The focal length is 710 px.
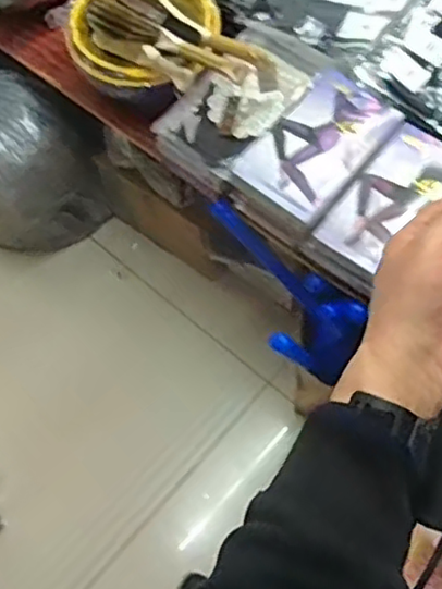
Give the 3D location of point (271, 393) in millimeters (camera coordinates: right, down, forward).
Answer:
(115, 225, 1615)

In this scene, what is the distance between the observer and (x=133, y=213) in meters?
1.751

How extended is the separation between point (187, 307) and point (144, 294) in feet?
0.398

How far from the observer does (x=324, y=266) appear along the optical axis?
1.175 meters

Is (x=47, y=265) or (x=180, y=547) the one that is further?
(x=47, y=265)

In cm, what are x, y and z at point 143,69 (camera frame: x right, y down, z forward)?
(-14.1, -40.9, 128.5)

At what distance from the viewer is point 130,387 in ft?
5.612

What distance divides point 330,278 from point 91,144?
2.394 ft

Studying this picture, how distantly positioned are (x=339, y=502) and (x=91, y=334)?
4.669ft

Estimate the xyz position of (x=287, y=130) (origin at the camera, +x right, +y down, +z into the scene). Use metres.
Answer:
(0.112, -0.274, 1.176)

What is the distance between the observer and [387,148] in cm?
116.9

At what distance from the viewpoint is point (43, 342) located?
1.768 metres

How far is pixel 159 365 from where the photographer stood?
171.8 cm

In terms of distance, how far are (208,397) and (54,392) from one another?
0.370 meters

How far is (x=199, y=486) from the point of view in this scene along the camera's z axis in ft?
5.231

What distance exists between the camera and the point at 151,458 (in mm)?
1648

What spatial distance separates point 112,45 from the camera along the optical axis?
1314 millimetres

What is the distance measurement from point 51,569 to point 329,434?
4.230 feet

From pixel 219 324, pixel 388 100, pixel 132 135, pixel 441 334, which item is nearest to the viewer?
pixel 441 334

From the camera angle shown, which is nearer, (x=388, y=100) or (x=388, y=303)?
(x=388, y=303)

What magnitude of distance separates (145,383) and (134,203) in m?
0.436

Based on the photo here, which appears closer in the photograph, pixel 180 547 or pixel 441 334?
pixel 441 334

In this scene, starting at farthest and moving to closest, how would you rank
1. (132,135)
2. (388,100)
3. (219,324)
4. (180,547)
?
(219,324) → (180,547) → (132,135) → (388,100)
